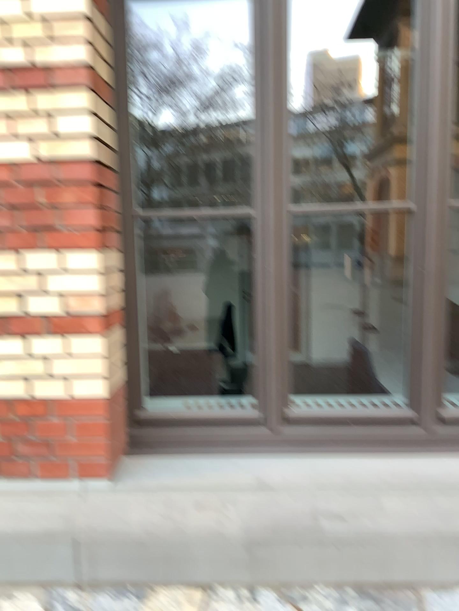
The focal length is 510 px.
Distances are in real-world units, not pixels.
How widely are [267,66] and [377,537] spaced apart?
1.60 meters

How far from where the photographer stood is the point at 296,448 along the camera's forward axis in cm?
187

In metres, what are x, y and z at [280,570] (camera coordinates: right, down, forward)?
(0.16, 0.87, 1.61)

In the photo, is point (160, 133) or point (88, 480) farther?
point (160, 133)

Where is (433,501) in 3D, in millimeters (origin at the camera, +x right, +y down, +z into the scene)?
(664, 660, 1645)

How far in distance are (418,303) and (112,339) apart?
1.08 meters

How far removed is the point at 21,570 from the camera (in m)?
1.65

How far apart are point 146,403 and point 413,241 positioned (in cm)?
117

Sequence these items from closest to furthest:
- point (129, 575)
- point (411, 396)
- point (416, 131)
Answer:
point (129, 575)
point (416, 131)
point (411, 396)

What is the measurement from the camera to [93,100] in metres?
1.63

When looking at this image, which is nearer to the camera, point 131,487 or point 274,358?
point 131,487

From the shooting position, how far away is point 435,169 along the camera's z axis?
1.75 meters

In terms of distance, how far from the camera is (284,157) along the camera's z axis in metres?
1.81

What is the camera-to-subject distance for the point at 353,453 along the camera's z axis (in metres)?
1.83

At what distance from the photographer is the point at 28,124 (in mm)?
1583

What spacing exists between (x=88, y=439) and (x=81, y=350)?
0.30 m

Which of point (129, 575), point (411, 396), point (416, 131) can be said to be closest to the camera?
point (129, 575)

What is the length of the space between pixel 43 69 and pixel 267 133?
2.50 ft

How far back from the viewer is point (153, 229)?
189 centimetres

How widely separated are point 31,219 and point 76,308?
31 cm

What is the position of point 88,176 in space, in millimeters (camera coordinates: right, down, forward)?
(-458, -400, 1654)

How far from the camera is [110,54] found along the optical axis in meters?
1.58
